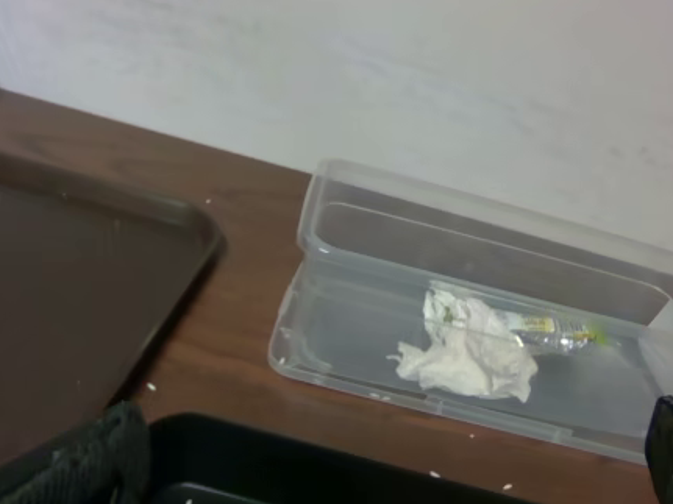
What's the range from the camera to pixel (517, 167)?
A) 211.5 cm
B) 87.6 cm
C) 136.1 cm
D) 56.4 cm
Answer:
D
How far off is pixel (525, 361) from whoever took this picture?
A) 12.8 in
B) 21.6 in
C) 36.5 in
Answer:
A
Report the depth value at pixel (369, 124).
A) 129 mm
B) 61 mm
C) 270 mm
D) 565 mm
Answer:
D
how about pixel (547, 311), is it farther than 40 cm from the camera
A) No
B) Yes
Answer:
A
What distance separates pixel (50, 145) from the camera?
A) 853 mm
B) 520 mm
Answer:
B
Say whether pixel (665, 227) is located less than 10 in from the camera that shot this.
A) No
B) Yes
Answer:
A
